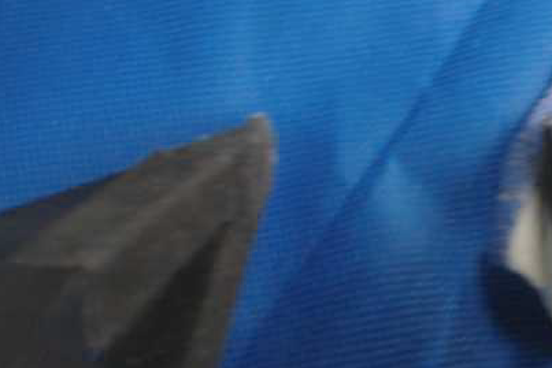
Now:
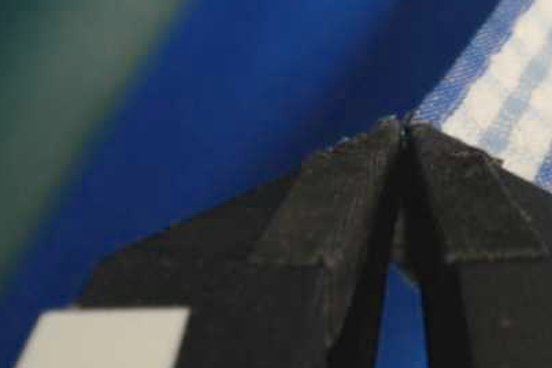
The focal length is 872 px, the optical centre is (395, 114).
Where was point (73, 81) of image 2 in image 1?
out of view
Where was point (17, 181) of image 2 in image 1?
out of view
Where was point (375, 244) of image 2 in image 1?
on the gripper
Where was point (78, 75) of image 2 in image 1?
out of view
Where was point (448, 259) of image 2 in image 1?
on the gripper
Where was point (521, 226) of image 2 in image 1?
on the gripper
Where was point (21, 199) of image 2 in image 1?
out of view
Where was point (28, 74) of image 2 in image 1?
out of view
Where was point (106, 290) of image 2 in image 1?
on the gripper
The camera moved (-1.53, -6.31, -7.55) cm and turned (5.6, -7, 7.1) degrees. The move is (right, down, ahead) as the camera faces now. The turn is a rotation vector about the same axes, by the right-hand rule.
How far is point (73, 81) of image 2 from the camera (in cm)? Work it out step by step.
Same point in image 1: out of view, so can't triangulate
Estimated depth ≈ 28.5 cm
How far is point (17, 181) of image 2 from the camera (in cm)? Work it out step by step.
Same point in image 1: out of view, so can't triangulate
Estimated depth ≈ 27.6 cm
